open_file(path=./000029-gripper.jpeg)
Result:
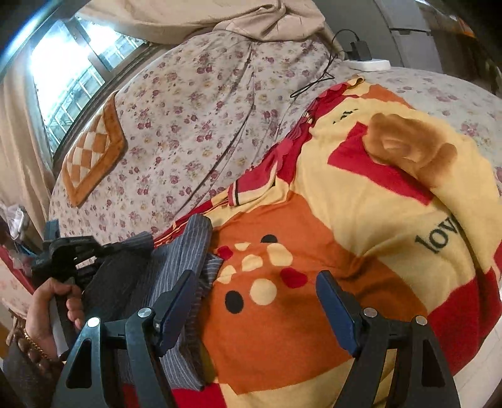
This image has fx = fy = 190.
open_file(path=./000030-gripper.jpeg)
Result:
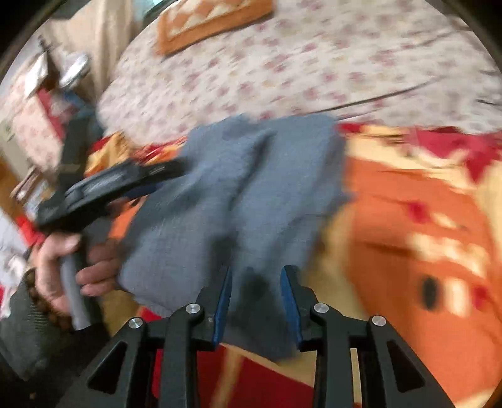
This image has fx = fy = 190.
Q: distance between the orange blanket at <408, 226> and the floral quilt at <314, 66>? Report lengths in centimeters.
38.3 cm.
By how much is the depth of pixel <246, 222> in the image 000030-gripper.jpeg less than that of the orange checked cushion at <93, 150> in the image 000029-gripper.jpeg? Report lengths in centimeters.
32.5 cm.
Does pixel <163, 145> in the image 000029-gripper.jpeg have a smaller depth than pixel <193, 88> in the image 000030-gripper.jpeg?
No.
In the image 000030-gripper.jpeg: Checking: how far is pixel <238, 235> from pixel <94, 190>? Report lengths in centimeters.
12.5 cm.
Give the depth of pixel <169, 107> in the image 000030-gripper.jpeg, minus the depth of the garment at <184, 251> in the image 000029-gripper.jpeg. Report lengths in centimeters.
19.3 cm.
